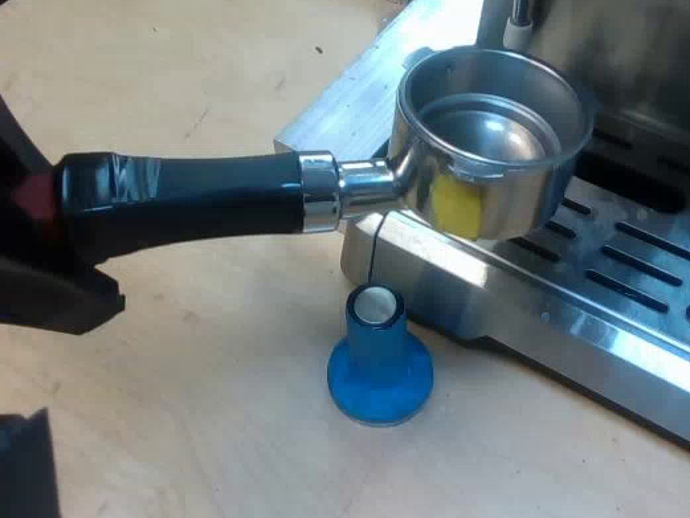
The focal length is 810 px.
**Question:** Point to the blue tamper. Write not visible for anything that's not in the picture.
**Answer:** (379,363)

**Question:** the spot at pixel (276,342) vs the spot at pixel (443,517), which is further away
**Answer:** the spot at pixel (276,342)

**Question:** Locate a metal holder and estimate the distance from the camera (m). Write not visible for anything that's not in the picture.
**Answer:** (495,131), 0.273 meters

